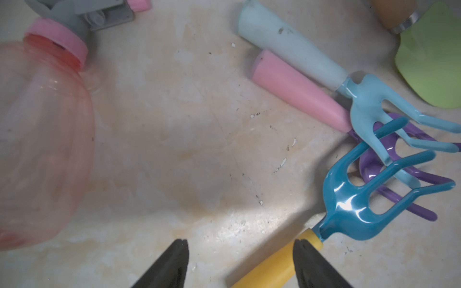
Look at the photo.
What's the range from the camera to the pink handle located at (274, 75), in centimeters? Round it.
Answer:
13 cm.
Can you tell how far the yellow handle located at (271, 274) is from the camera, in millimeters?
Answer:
145 mm.
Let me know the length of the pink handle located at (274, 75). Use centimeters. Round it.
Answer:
10 cm.
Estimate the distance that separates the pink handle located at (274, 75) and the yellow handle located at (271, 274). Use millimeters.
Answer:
162 mm.
